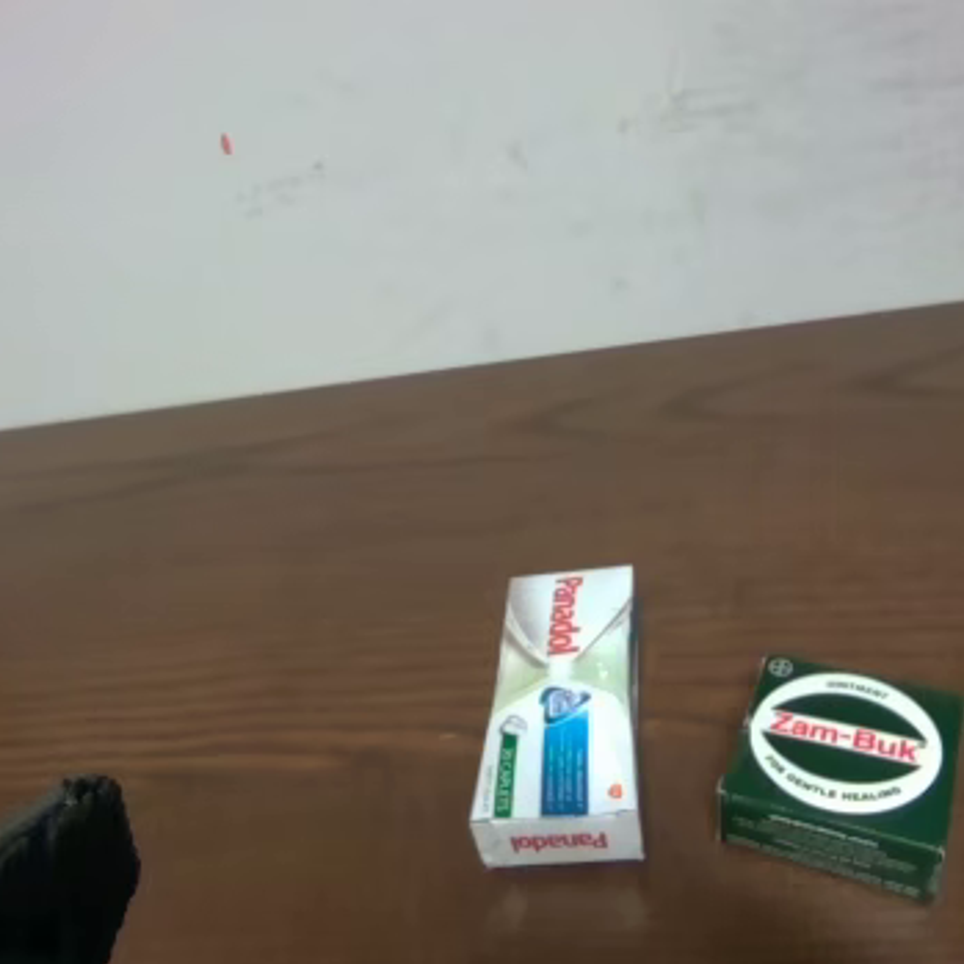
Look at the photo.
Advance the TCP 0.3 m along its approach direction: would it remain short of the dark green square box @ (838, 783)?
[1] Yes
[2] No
2
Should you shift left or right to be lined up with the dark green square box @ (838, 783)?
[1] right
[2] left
1
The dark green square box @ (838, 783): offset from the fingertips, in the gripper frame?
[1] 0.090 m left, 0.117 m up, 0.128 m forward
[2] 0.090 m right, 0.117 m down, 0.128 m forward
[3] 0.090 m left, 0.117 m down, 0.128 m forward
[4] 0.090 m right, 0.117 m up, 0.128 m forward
2
